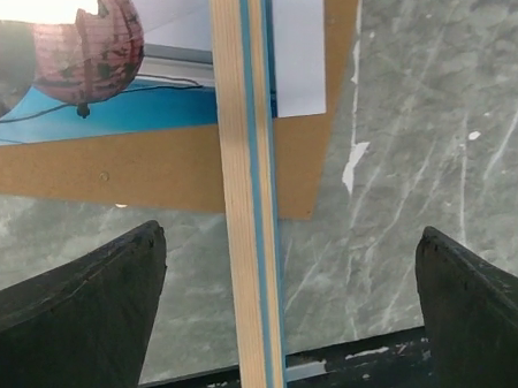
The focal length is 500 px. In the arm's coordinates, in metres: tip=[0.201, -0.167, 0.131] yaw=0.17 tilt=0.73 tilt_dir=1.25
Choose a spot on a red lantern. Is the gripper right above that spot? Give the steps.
Red lantern: pixel (90, 50)
Going straight down, the gripper lands at: (210, 154)
Error right in the picture ≈ -0.051 m
Error up in the picture ≈ 0.051 m
Picture right, in the arm's axes = (cos(yaw), sin(yaw)) = (cos(0.17), sin(0.17)) = (0.986, 0.169)
Picture up, in the arm's axes = (-sin(yaw), cos(yaw)) = (-0.169, 0.986)
Move = error right · picture right + error up · picture up = -0.051 · (0.986, 0.169) + 0.051 · (-0.169, 0.986) = (-0.059, 0.042) m
New position = tip + move = (0.201, -0.167) + (-0.059, 0.042) = (0.142, -0.125) m
Distance to move = √((-0.059)² + 0.042²) = 0.072 m
Lined up (within 0.02 m)? 0.072 ≥ 0.02, so no
